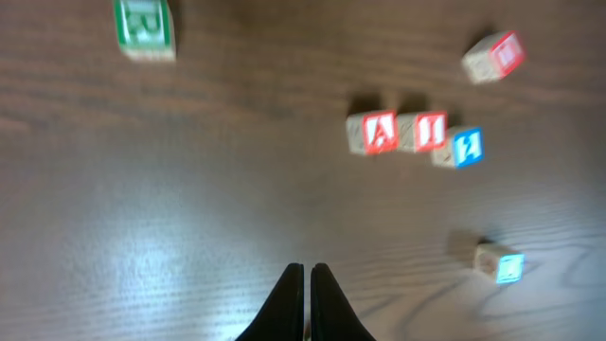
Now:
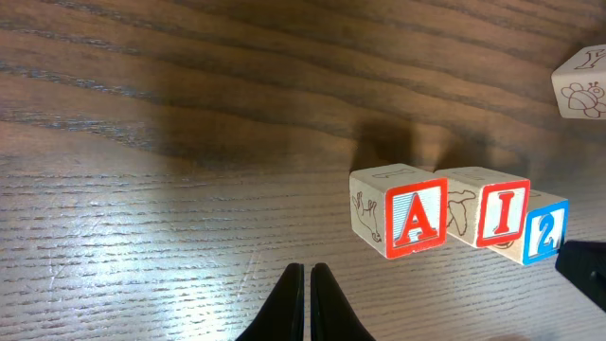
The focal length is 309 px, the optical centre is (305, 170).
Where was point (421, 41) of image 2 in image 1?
[378, 45]
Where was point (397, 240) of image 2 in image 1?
[371, 144]
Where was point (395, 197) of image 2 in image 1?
[368, 121]
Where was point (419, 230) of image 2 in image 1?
[383, 139]
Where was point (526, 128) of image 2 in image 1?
[452, 89]
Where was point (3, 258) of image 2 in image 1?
[190, 161]
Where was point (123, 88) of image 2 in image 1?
[237, 80]
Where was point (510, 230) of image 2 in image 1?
[438, 141]
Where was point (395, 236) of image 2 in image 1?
[369, 142]
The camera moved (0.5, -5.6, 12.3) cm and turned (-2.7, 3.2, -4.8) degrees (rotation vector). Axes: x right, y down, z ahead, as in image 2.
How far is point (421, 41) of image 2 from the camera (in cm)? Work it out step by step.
Match in image 1: (378, 45)
Lens distortion: small
Without the rotation = (378, 45) rotated by (2.7, -3.2, 4.8) degrees = (372, 35)
Disparity in x = 372 - 421 = -49 px
Pixels from centre = 372 - 305 = 67 px
Depth = (focal length * move right - pixels from centre * move ahead) / disparity = (309 * 0.5 - 67 * 12.3) / (-49) = (154.5 - 824.1) / (-49) = -669.6 / (-49) = 13.7 cm
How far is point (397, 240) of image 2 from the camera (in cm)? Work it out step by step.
Match in image 1: (371, 144)
Lens distortion: small
Without the rotation = (371, 144) rotated by (2.7, -3.2, 4.8) degrees = (356, 135)
Disparity in y = 135 - 240 = -105 px
Pixels from centre = 135 - 170 = -35 px
Depth = (focal length * move down - pixels from centre * move ahead) / disparity = (309 * (-5.6) - (-35) * 12.3) / (-105) = (-1730.4 - (-430.5)) / (-105) = -1299.9 / (-105) = 12.4 cm
